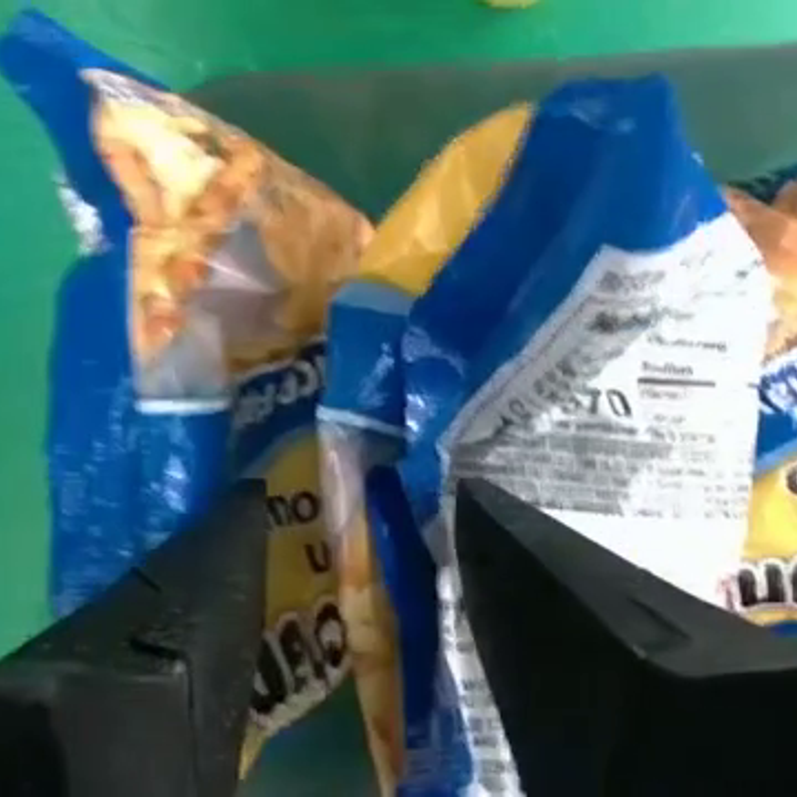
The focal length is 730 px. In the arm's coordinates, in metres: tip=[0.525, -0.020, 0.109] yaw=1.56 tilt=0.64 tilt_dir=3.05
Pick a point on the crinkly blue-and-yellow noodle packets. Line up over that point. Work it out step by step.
Crinkly blue-and-yellow noodle packets: pixel (581, 377)
Spot straight below the gripper: (379, 519)
Error right in the image: about 0.026 m
Error up in the image: about 0.018 m
Image right, in the arm's axes = (cos(yaw), sin(yaw)) = (cos(1.56), sin(1.56)) = (0.011, 1.000)
Image up, in the arm's axes = (-sin(yaw), cos(yaw)) = (-1.000, 0.011)
Move = error right * image right + error up * image up = 0.026 * (0.011, 1.000) + 0.018 * (-1.000, 0.011) = (-0.018, 0.026) m
New position = tip + move = (0.525, -0.020) + (-0.018, 0.026) = (0.507, 0.006) m
Length of the move = sqrt((-0.018)^2 + 0.026^2) = 0.032 m
Lined up before moving (within 0.02 m)? 0.032 >= 0.02, so no
